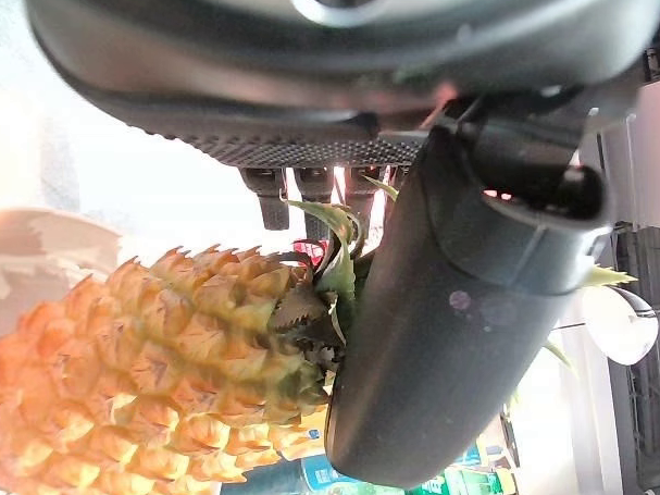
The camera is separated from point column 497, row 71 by 4.7 centimeters.
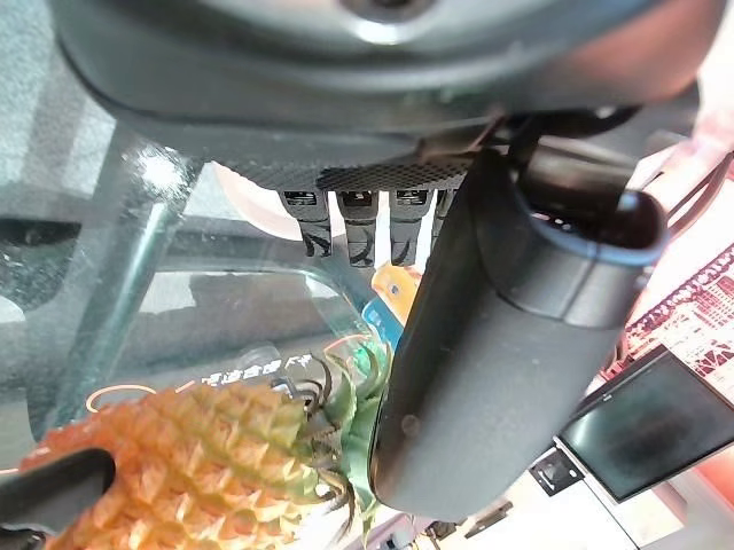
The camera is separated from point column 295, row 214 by 13.6 centimeters.
